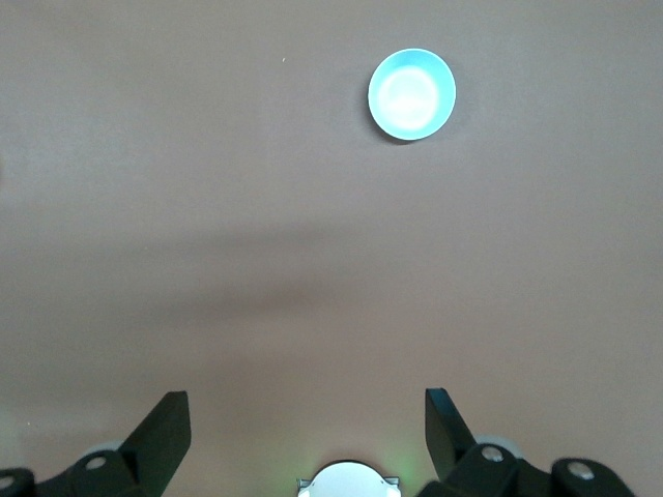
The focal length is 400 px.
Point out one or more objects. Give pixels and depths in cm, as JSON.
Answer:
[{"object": "blue bowl", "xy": [411, 93], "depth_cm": 58.4}]

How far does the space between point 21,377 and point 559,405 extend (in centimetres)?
94.7

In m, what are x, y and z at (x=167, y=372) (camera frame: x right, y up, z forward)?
(-0.292, -0.214, 0.698)

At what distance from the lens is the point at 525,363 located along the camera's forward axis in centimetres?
66.4

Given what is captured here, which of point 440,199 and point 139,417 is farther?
point 139,417

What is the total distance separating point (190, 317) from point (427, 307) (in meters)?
0.395

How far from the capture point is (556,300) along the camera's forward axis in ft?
2.095

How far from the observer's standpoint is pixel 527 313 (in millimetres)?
645

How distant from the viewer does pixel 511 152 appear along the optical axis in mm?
595

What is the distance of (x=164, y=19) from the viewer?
579 millimetres

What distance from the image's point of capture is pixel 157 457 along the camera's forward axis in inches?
4.83

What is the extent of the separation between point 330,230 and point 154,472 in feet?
1.717

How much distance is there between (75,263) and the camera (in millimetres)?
663

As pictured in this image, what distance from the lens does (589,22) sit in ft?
1.812

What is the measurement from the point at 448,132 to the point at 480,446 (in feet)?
1.809

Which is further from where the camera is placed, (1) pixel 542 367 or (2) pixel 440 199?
(1) pixel 542 367

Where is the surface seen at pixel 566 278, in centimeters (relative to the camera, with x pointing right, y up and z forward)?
(36.7, -4.4, 63.0)

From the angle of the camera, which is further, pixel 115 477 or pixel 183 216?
pixel 183 216
